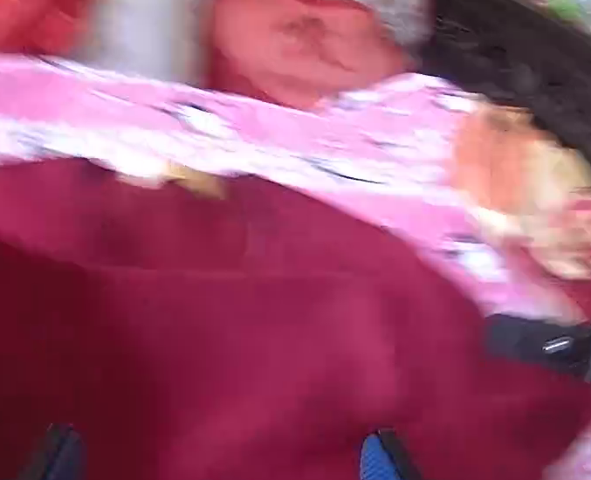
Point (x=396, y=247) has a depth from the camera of 0.306 meters.
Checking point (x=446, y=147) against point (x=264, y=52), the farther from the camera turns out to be point (x=264, y=52).
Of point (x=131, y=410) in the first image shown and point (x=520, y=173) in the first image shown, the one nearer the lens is point (x=131, y=410) in the first image shown.
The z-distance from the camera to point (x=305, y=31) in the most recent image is 0.823 meters.
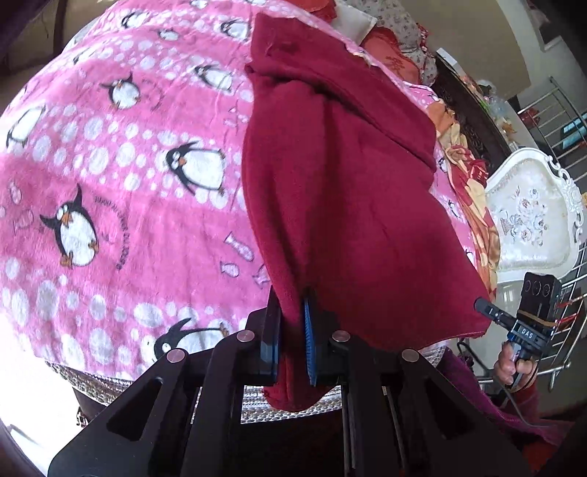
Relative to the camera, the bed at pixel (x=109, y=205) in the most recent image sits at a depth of 0.122 meters.
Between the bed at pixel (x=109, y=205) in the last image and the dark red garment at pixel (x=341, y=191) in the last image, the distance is 0.200 meters.
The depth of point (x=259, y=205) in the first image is 0.293 meters.
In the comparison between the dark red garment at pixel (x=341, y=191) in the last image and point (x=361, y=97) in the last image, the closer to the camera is the dark red garment at pixel (x=341, y=191) in the last image.
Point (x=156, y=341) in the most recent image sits 0.113 meters from the camera.
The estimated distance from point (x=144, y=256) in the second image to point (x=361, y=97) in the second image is 0.351 meters.
